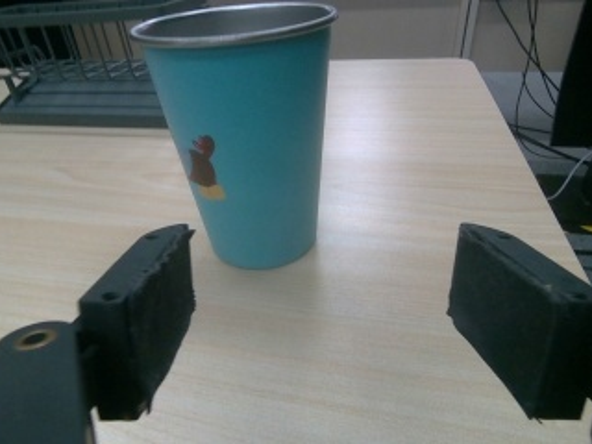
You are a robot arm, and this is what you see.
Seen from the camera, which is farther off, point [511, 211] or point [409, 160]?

Point [409, 160]

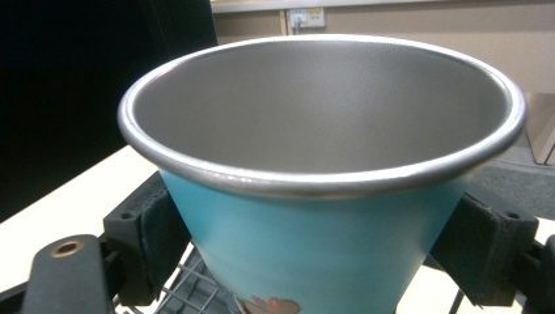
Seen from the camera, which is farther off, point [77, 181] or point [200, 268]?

Point [77, 181]

